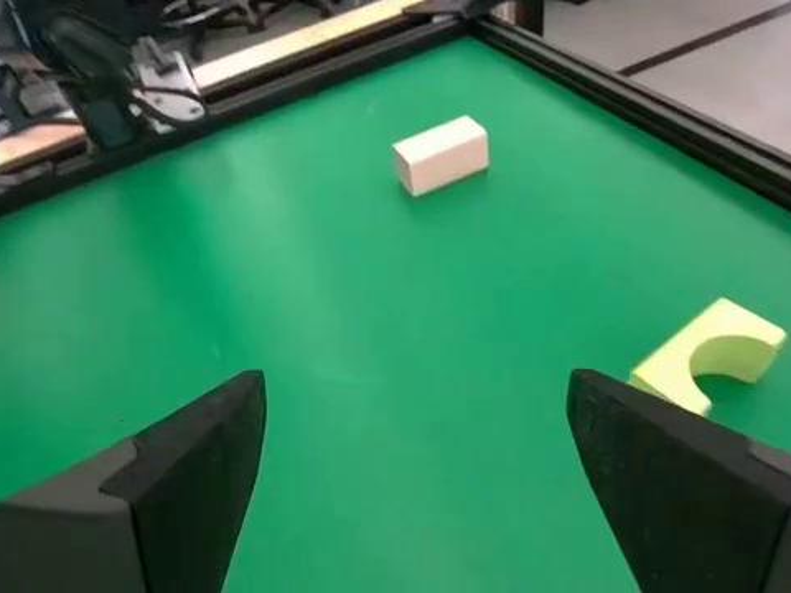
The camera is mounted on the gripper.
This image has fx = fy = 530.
### As viewed from the wrist camera, by how much is the small pink block at pixel (444, 155) above or below the gripper's line? Give it in millimeters.
Up: 19 mm.

### Fingertips to the yellow block at pixel (729, 343), what's the distance? Give it in millimeters.
Approx. 186 mm.

### Left/right offset of the small pink block at pixel (444, 155) with respect to the end effector? Give it in millimeters.
Right: 45 mm.

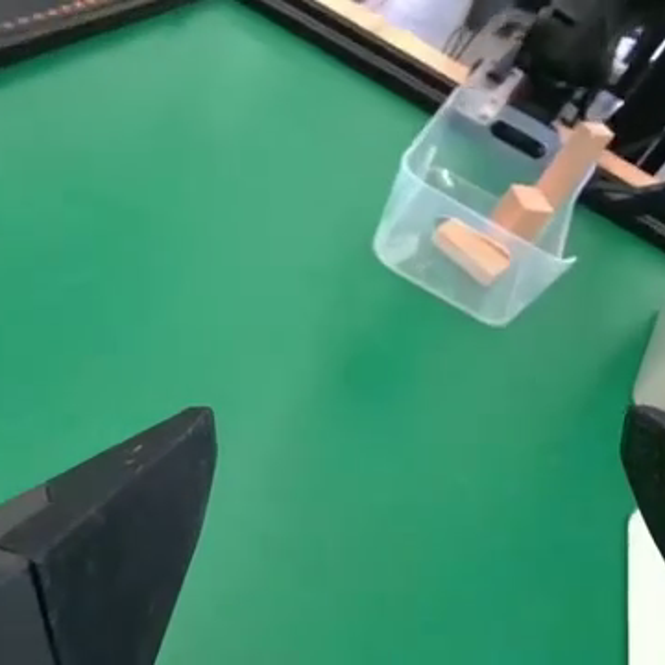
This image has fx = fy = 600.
### Fingertips to the block at pixel (466, 246), what's the distance? Give it in millimeters.
Approx. 320 mm.

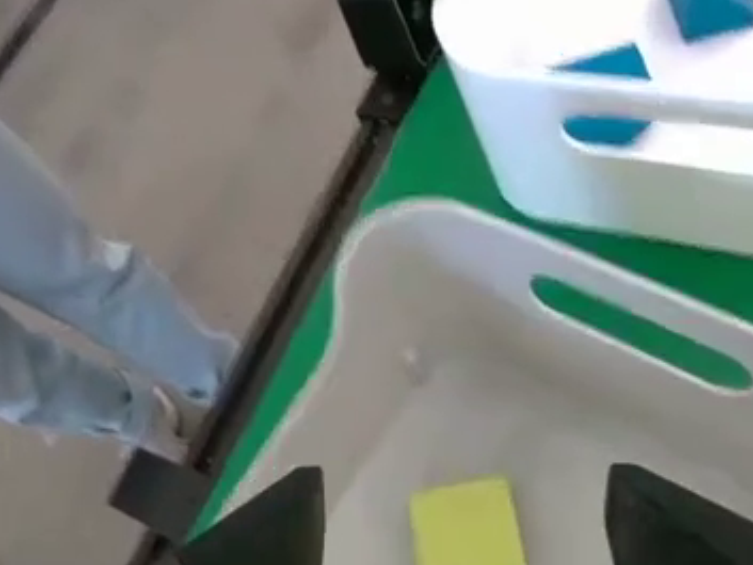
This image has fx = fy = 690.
### Fingertips to the yellow block at pixel (466, 531), what's the distance? Give it in millimeters.
Approx. 102 mm.

